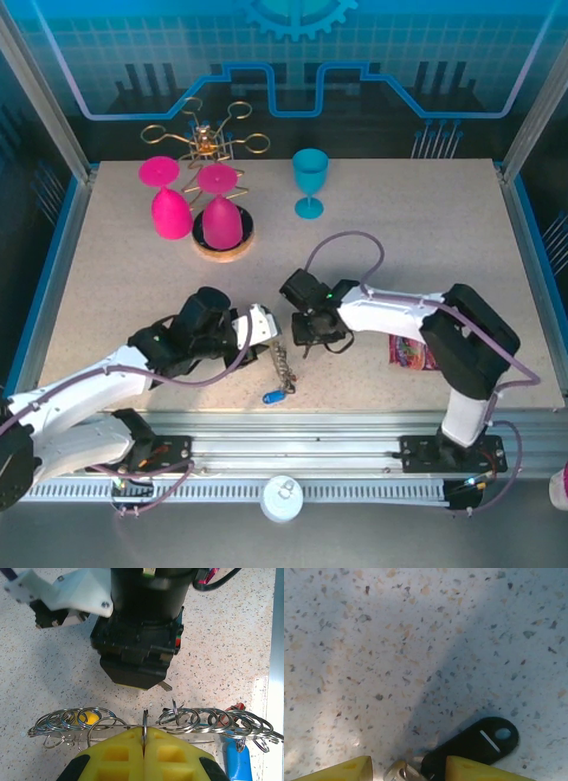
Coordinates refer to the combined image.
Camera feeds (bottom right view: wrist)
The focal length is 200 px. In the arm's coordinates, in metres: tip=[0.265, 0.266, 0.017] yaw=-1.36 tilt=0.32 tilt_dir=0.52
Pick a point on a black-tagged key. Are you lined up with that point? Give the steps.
Black-tagged key: pixel (474, 747)
Where the gripper would land: (410, 758)
Offset right in the picture ≈ 0.030 m
Offset up in the picture ≈ 0.010 m
Picture right, in the arm's axes = (cos(yaw), sin(yaw)) = (cos(-1.36), sin(-1.36)) = (0.209, -0.978)
Picture up, in the arm's axes = (-sin(yaw), cos(yaw)) = (0.978, 0.209)
Move = offset right × picture right + offset up × picture up = 0.030 × (0.209, -0.978) + 0.010 × (0.978, 0.209) = (0.016, -0.027) m
New position = tip + move = (0.265, 0.266) + (0.016, -0.027) = (0.281, 0.239) m
Length of the move = √(0.016² + (-0.027)²) = 0.031 m
Lined up (within 0.02 m)? 0.031 ≥ 0.02, so no
